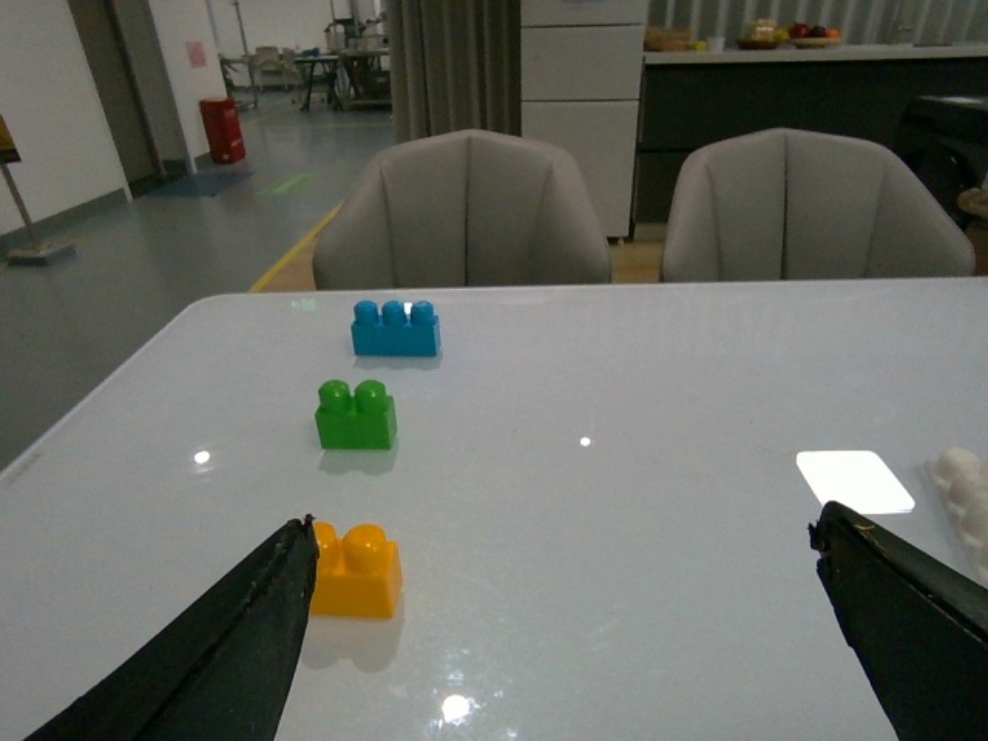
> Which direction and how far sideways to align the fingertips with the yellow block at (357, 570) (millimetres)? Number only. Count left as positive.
91
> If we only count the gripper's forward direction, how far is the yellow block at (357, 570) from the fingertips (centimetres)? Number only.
18.8
